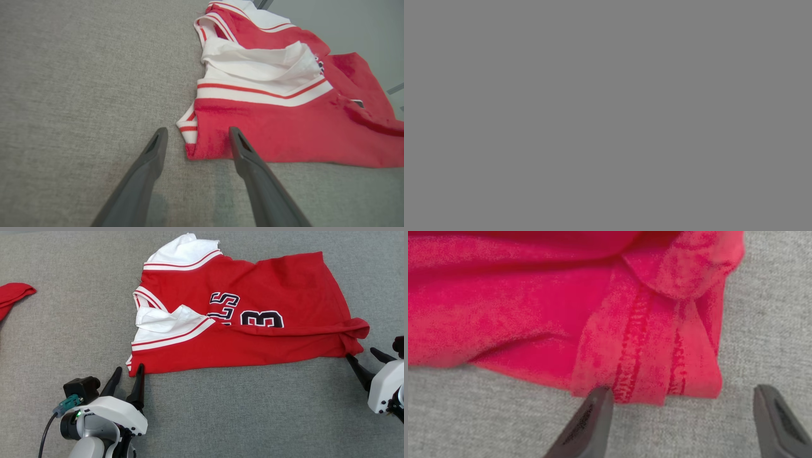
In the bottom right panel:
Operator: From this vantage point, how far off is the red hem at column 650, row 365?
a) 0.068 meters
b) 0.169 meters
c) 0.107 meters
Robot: c
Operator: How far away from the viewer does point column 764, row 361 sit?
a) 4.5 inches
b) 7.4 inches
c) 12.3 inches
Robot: a
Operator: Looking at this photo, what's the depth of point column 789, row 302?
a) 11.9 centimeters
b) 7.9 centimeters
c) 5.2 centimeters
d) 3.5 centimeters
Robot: a
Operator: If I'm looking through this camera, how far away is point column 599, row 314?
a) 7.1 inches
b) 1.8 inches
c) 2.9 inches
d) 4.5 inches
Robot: d
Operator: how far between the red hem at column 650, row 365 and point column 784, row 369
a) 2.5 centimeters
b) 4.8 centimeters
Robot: b
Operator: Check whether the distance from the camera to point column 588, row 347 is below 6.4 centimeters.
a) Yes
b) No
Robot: b
